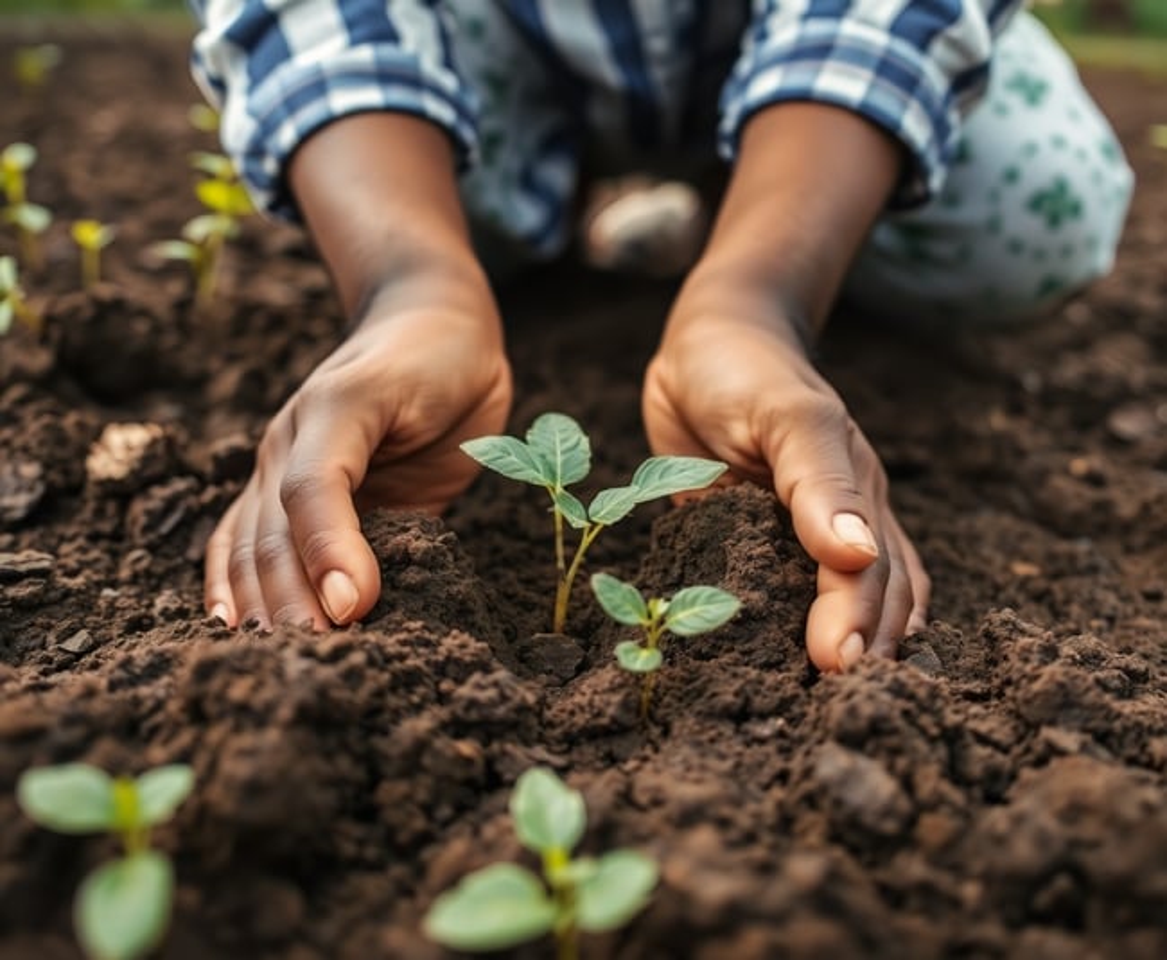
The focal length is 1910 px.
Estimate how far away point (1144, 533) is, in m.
0.850
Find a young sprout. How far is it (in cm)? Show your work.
Pixel: (571, 465)
Opposite edges: (462, 447), (708, 485)
Apparent span = sqrt((708 - 462)^2 + (485 - 447)^2) = 249 px
Real span ≈ 8.5 cm
Distance from the camera = focal length * real span / apparent span = 1910 * 8.5 / 249 = 65.2 cm
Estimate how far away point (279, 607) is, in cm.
65.8
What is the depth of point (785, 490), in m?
0.675
